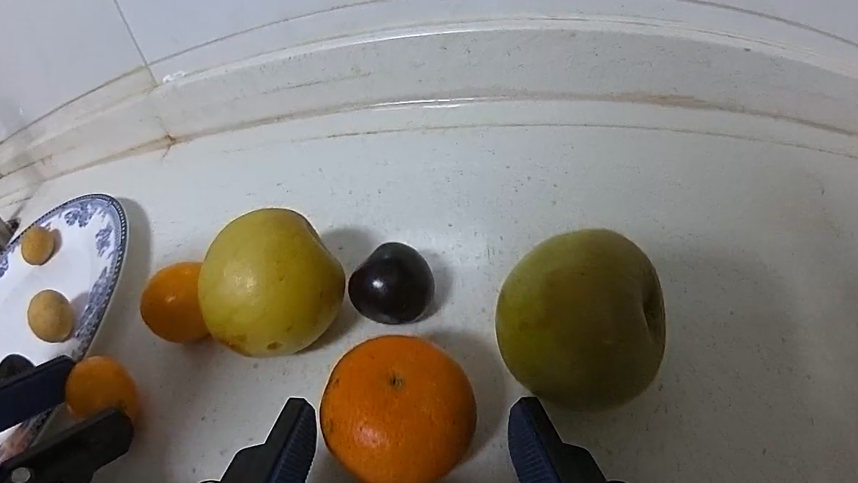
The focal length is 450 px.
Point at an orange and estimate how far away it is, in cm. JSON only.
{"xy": [399, 408], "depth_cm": 10.1}
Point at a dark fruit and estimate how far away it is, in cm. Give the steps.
Pixel: (391, 287)
Endpoints: (366, 317), (422, 257)
Size in the image = sqrt((422 - 366)**2 + (317 - 257)**2) = 82 px
True size ~ 2.6 cm
Depth = focal length * true size / size in the image = 450 * 2.6 / 82 = 14.3 cm
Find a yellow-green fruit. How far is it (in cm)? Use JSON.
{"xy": [579, 323], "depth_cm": 9.5}
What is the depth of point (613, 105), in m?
0.216
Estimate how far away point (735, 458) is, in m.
0.101
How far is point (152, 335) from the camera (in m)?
0.173
